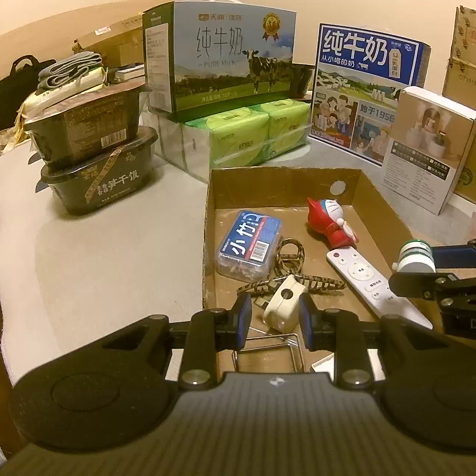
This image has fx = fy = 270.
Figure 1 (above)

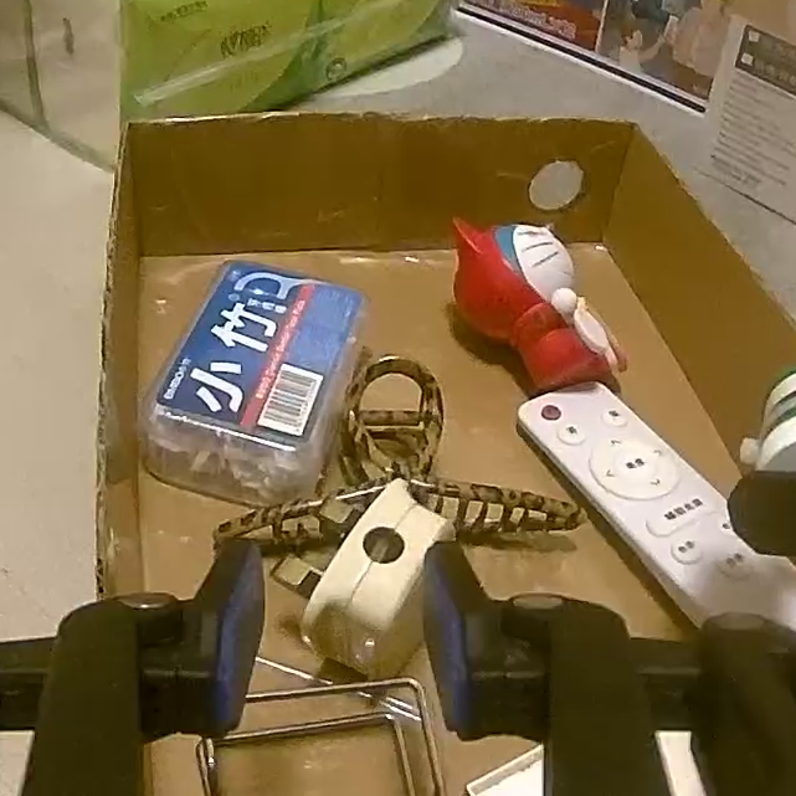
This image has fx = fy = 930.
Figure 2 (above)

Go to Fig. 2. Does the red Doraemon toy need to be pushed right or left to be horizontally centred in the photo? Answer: left
